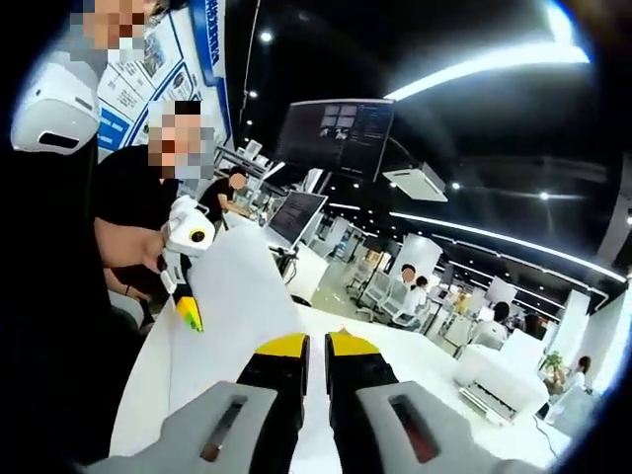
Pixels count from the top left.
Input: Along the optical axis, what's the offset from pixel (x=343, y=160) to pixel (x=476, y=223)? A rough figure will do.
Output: Approximately 2.7 metres.
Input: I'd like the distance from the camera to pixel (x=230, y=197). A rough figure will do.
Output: Approximately 2.5 metres.
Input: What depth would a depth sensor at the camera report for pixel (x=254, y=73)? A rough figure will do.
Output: Approximately 2.5 metres.
